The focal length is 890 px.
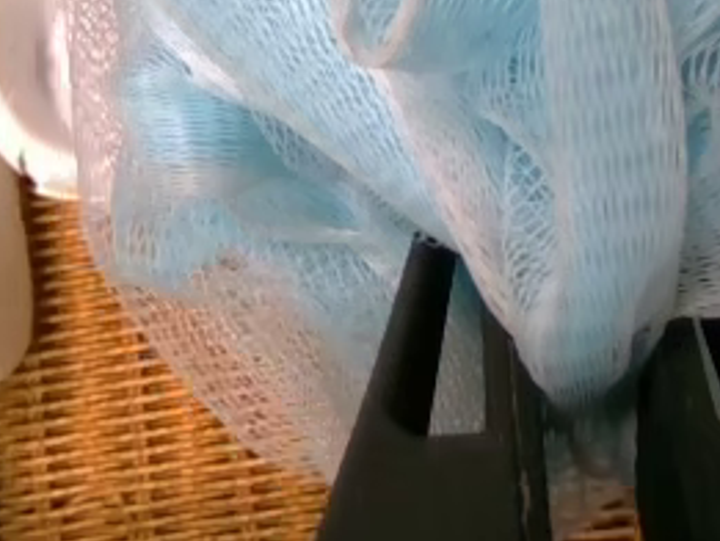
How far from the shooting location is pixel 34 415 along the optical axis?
0.967 ft

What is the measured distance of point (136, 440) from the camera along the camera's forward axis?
0.286 meters

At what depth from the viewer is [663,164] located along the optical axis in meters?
0.081

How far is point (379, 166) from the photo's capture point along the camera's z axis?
0.098 m

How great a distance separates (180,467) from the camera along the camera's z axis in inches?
11.12

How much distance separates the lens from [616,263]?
84mm

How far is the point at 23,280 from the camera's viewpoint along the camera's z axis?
0.953 ft

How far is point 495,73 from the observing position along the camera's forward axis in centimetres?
8.8

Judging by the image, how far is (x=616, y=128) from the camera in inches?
3.16
